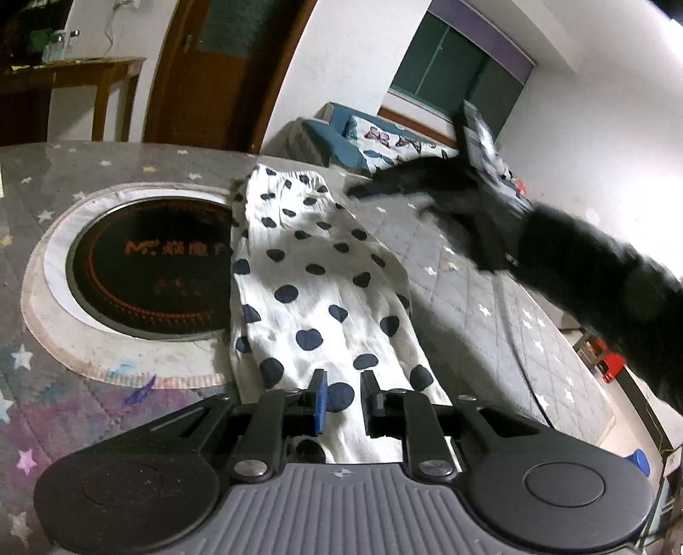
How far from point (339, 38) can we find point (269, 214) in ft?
6.867

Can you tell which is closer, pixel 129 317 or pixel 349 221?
pixel 129 317

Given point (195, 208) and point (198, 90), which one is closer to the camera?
point (195, 208)

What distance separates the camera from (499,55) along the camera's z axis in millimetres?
2451

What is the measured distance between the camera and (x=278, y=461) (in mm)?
61

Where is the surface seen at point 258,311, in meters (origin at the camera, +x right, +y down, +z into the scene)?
(-0.067, 0.008, 0.246)

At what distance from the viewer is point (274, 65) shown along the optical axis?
5.647ft

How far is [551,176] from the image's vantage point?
2683mm

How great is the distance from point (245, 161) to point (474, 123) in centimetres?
41.3

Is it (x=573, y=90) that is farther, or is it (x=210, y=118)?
(x=573, y=90)

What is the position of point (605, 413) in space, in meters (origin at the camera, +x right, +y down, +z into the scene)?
(0.421, 0.179, 0.356)

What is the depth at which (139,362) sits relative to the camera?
18.4 centimetres

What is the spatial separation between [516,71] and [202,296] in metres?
4.249

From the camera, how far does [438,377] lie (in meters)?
0.287

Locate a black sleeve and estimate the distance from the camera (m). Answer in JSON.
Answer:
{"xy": [598, 278], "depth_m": 0.254}

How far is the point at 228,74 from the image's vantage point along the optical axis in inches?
68.05

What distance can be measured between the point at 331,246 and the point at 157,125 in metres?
2.164

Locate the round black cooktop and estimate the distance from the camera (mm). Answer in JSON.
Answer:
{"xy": [150, 273], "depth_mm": 248}

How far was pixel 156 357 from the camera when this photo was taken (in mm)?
193
